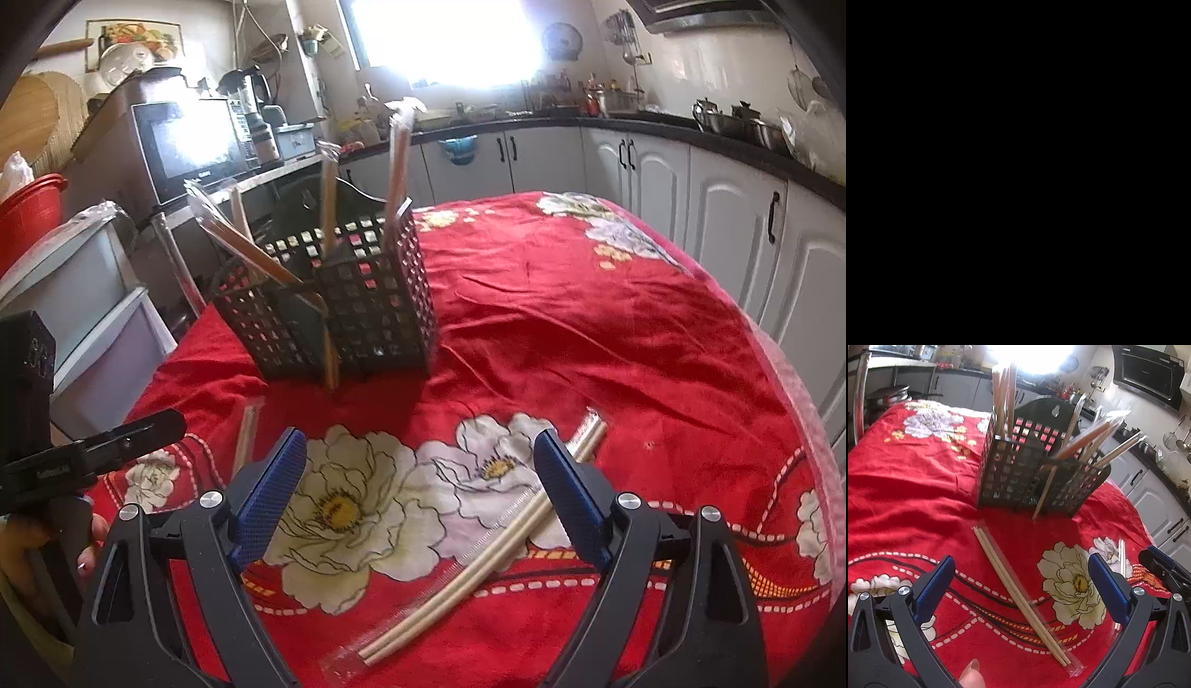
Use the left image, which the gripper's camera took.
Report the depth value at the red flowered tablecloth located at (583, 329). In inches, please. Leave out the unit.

9.2

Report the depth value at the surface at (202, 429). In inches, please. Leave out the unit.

10.3

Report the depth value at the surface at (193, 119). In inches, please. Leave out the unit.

19.1

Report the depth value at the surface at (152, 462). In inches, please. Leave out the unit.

9.3

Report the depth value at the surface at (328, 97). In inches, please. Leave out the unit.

60.3

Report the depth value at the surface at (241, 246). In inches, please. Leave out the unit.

6.9

